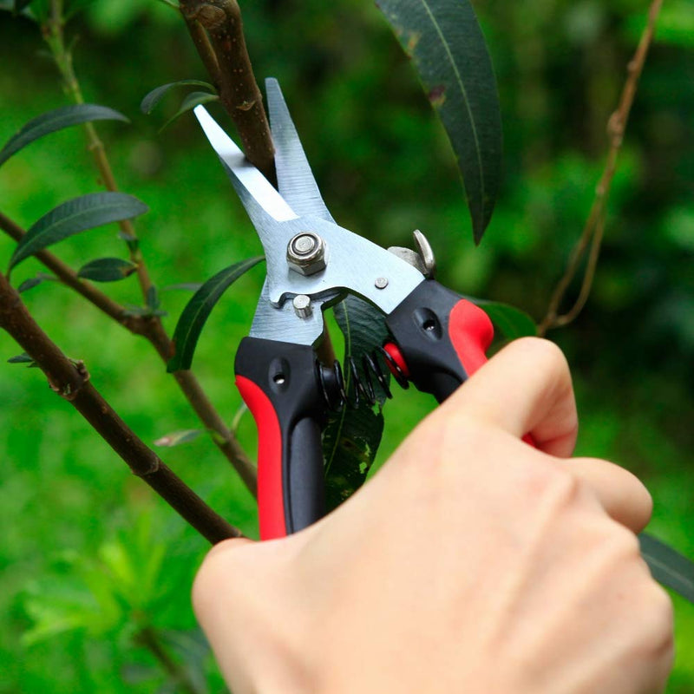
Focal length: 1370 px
Tell me how long the spring seen at (359, 380) is, end to end.

2.5 centimetres

If I drew a straight line from the black handle grip seen at (284, 431) to the red rubber grip seen at (267, 459), how long would it be?
(A) 0.9 centimetres (B) 2.1 centimetres

(A)

Compute the depth of the spring seen at (359, 380) in camera coordinates.
(A) 42.2 centimetres (B) 28.0 centimetres

(A)

From this photo, how wide is the pruning shears seen at (299, 322)?
(A) 4.0 centimetres (B) 7.0 centimetres

(B)

The pivot bolt seen at (306, 253): how wide?

1.2 centimetres

